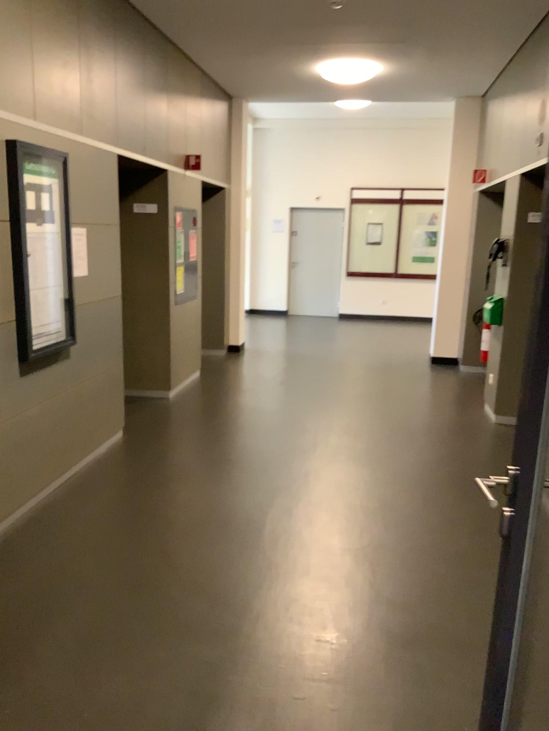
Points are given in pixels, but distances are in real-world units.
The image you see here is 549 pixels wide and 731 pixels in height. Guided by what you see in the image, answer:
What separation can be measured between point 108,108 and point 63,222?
1129 millimetres

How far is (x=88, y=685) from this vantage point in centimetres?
213

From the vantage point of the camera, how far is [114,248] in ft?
14.7

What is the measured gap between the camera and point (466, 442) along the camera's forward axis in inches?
182

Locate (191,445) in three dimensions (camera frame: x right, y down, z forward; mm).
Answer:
(-600, 647, 4516)

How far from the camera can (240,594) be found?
8.87 ft

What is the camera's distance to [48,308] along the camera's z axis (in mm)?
3459

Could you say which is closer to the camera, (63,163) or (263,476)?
(63,163)

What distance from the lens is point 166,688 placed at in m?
2.13

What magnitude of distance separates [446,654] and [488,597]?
0.53 m

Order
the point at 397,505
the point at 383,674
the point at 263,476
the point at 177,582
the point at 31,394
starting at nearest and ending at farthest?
1. the point at 383,674
2. the point at 177,582
3. the point at 31,394
4. the point at 397,505
5. the point at 263,476

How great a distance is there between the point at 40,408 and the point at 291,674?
6.77ft

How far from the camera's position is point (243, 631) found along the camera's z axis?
8.05 ft

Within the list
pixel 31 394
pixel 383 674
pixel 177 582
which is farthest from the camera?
pixel 31 394

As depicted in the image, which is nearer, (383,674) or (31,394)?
(383,674)

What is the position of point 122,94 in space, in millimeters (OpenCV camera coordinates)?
(-1054, -1847, 4309)

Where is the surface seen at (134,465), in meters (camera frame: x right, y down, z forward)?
(-0.94, 0.73, 4.16)

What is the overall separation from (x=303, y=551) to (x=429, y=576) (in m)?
0.62

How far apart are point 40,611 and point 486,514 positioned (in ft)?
7.97

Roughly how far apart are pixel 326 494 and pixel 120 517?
1.23 m

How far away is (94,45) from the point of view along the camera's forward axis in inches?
153

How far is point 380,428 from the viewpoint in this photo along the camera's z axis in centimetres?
490

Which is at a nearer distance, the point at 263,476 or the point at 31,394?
the point at 31,394
